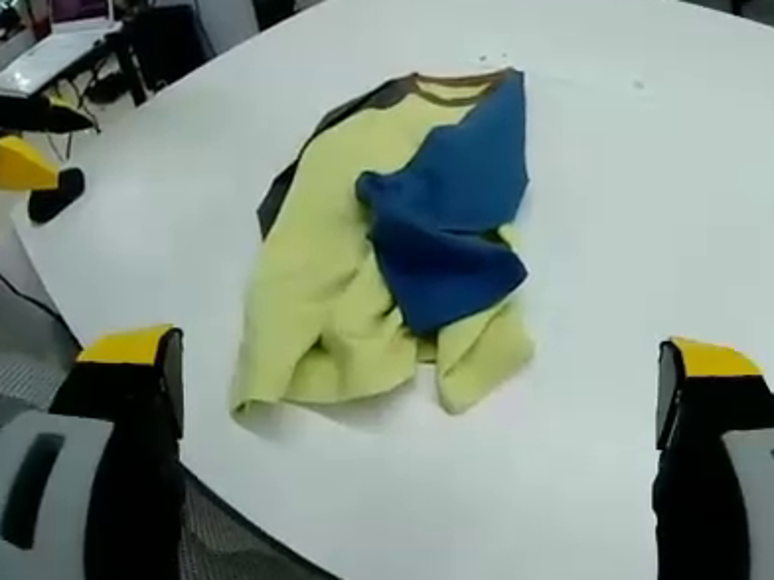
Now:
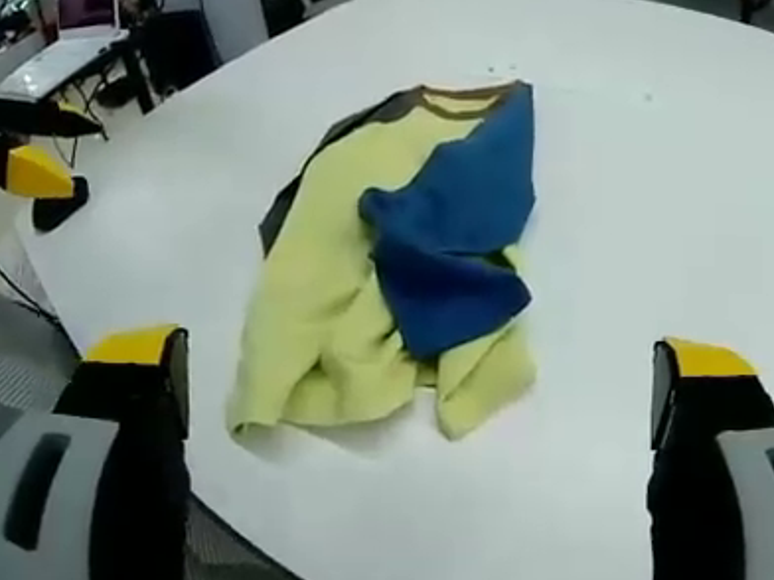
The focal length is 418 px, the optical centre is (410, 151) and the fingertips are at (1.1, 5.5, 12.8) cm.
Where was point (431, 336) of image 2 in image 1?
[430, 312]
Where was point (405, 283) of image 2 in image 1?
[404, 261]
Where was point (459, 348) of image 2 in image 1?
[457, 323]
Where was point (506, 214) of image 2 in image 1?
[500, 194]
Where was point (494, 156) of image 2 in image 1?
[487, 140]
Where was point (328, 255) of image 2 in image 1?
[326, 236]
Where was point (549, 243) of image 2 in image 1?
[544, 223]
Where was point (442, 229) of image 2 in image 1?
[438, 208]
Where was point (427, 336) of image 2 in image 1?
[426, 312]
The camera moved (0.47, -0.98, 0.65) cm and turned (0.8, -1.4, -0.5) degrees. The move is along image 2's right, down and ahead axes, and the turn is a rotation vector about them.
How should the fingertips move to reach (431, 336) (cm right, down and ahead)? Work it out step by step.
Match in image 1: (430, 312)
Lens distortion: too large to triangulate
Depth: about 24.1 cm
Right of the camera: about 1.3 cm
Down from the camera: about 11.5 cm
From the fingertips = (right, down, depth) - fingertips = (1.3, 11.5, 24.1) - (1.1, 5.5, 12.8) = (0.2, 6.0, 11.3) cm
Is that point where the fingertips would close? no
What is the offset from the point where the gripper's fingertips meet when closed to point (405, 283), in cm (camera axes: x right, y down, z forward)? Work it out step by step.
Match in image 1: (404, 261)
Lens distortion: too large to triangulate
Depth: about 27.8 cm
Right of the camera: about -0.3 cm
Down from the camera: about 9.1 cm
From the fingertips = (right, down, depth) - fingertips = (-0.3, 9.1, 27.8) - (1.1, 5.5, 12.8) = (-1.4, 3.6, 15.0) cm
Is that point where the fingertips would close? no
